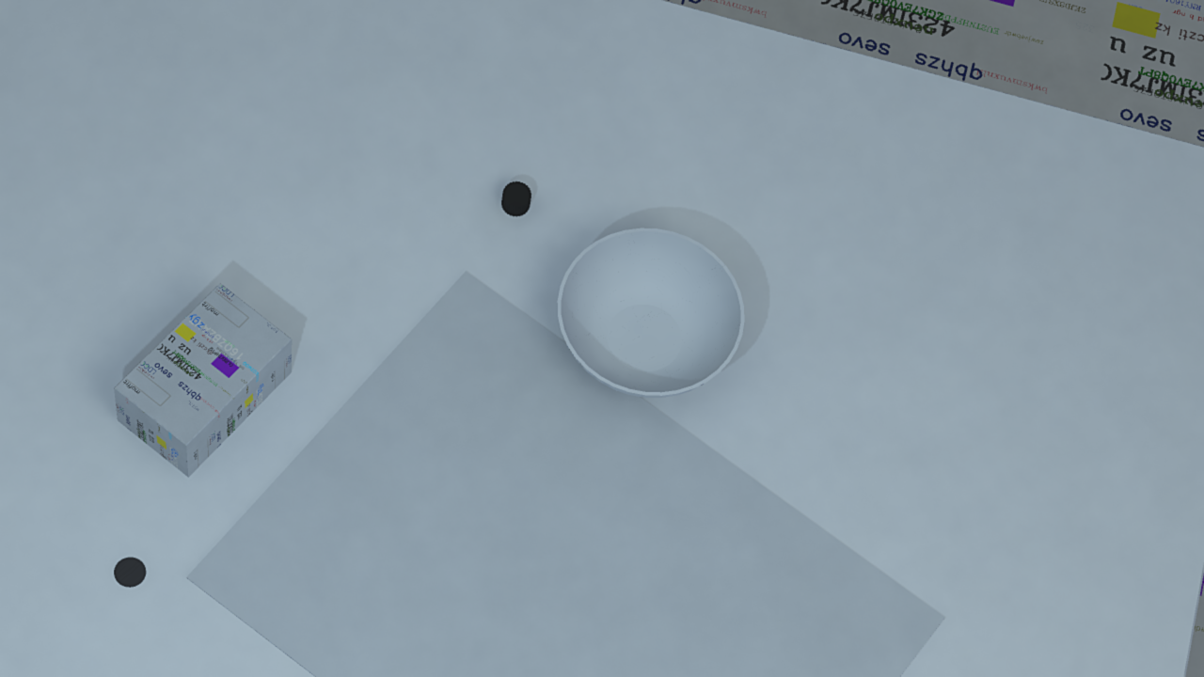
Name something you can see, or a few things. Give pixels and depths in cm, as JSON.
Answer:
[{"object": "bowl", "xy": [650, 312], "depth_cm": 254.6}, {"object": "cap", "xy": [516, 198], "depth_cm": 256.9}]

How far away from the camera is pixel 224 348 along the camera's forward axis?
7.968ft

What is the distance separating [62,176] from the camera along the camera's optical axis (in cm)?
255.7

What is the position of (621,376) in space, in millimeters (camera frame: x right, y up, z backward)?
(16, -32, -2512)

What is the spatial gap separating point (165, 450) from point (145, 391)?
2.26 inches

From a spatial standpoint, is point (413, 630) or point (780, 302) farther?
point (780, 302)

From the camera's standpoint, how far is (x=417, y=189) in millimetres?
2584

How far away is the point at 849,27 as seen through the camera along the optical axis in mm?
3740

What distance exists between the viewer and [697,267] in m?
2.535

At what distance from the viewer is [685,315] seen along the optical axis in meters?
2.546

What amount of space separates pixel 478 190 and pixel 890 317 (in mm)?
370

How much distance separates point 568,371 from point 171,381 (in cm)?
33.4

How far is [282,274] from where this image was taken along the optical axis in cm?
253.5

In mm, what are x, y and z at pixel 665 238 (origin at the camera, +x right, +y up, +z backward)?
(53, 84, -2529)

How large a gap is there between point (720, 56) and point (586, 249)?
0.269 meters

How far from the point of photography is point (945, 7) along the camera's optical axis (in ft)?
12.362
